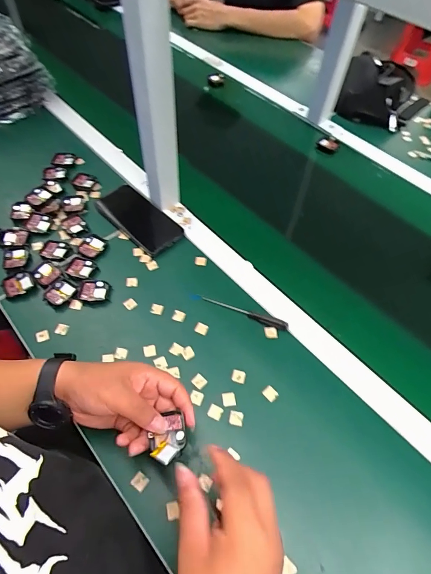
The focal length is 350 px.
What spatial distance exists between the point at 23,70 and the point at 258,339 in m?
0.75

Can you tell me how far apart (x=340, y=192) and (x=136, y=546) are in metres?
0.74

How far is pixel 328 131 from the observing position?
2.632 feet

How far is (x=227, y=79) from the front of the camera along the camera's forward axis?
91.8 centimetres

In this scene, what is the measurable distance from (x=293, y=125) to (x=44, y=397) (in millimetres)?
801

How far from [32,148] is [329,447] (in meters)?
0.78

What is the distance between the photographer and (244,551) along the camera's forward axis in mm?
254

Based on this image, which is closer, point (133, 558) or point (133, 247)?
point (133, 558)

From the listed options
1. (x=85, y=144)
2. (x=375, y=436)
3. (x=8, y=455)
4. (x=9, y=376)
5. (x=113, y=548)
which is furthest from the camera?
(x=85, y=144)

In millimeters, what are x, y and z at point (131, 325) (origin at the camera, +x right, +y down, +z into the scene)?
(-123, 56, 511)

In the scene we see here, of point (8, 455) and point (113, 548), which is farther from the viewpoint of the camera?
point (113, 548)

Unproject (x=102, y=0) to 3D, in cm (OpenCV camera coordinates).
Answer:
(-36.7, -93.5, 113.3)

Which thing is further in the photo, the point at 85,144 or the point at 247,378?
the point at 85,144

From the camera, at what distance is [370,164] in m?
0.72

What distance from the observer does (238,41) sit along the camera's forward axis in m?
1.09

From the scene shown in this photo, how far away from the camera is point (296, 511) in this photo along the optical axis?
0.44 meters

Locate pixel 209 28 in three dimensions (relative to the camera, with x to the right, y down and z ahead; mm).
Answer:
(-19, -792, 1063)

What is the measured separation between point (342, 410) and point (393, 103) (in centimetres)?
71.1

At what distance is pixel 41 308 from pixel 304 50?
3.733ft

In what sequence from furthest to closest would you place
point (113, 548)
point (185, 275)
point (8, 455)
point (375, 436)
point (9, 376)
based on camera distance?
point (185, 275), point (375, 436), point (9, 376), point (113, 548), point (8, 455)

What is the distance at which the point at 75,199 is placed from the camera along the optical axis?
2.082 ft

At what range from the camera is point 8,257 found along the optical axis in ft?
1.83

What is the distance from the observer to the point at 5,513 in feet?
0.85
